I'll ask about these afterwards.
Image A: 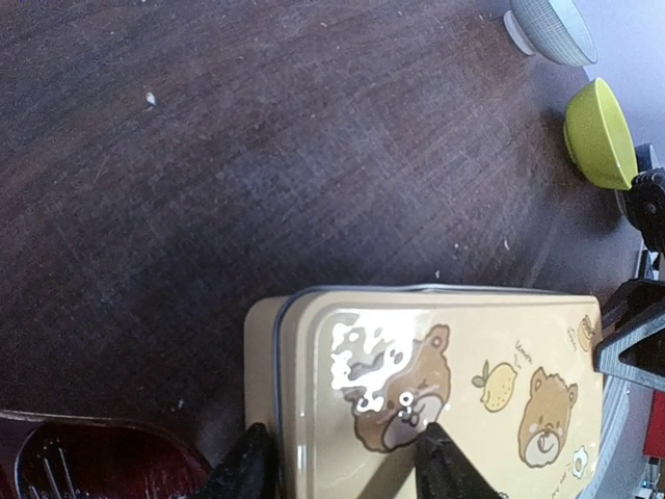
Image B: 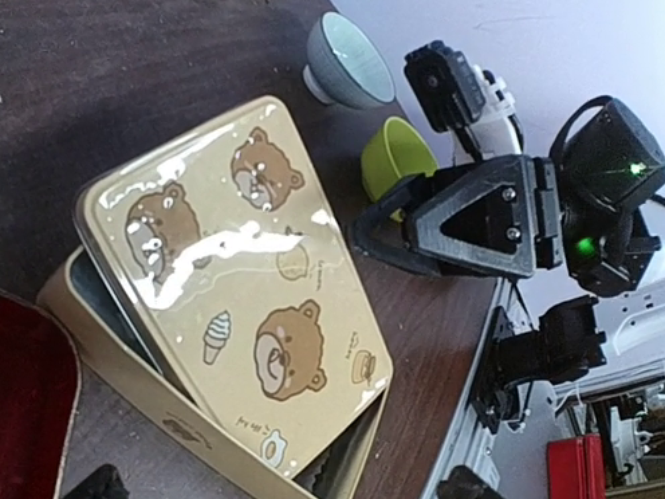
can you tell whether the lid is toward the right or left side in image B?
Left.
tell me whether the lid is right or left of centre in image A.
Right.
